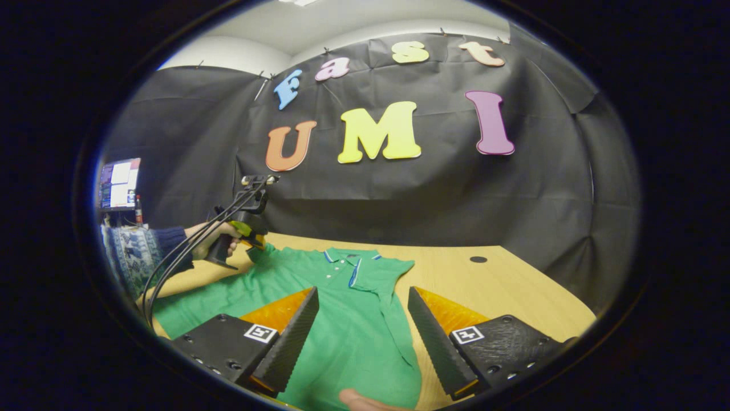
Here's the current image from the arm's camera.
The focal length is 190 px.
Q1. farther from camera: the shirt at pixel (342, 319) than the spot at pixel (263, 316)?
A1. yes

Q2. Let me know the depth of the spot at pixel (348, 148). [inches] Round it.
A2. 28

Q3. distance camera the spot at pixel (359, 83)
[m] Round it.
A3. 0.69

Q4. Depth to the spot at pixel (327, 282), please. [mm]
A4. 370

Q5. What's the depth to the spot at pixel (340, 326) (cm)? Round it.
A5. 23

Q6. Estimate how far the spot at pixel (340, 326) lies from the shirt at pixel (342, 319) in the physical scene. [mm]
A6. 17

